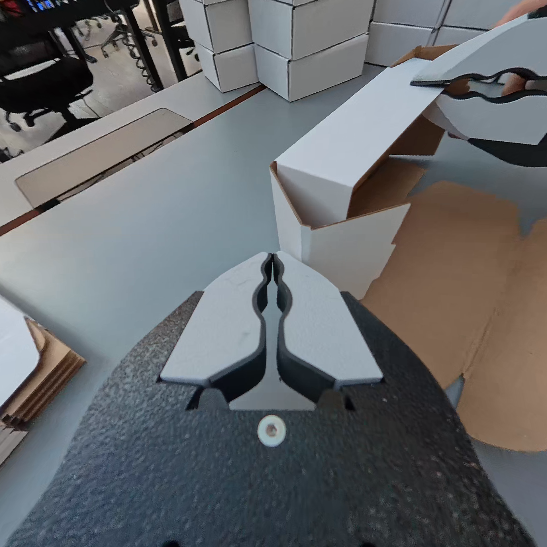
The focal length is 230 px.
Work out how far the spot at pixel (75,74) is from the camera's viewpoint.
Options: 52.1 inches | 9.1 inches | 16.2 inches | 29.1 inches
52.1 inches
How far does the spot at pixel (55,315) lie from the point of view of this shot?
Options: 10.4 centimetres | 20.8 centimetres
20.8 centimetres
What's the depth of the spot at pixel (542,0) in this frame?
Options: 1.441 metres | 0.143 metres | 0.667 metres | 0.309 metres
0.143 metres
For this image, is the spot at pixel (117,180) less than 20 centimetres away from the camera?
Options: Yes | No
No
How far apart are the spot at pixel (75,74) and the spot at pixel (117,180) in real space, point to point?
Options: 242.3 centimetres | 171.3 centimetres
171.3 centimetres
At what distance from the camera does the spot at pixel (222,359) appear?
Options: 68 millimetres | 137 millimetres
68 millimetres
